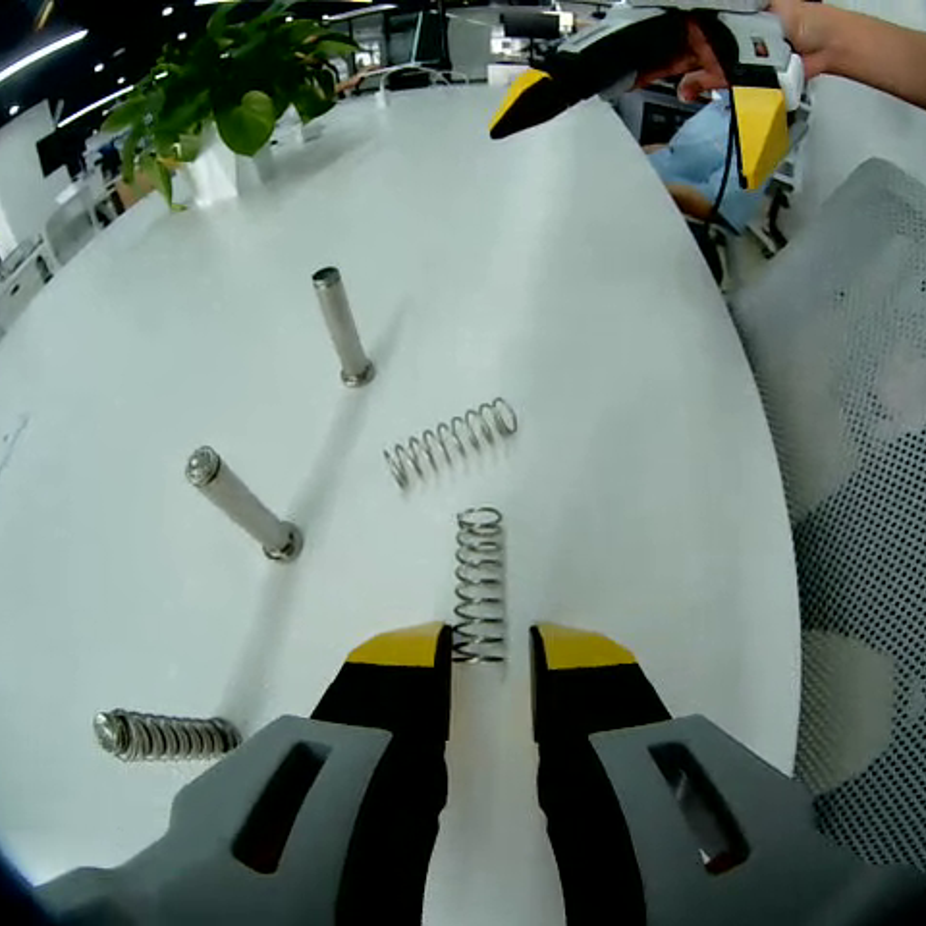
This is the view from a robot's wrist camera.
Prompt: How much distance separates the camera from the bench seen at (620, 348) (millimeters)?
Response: 197 mm.

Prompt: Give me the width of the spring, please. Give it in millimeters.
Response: 17 mm.

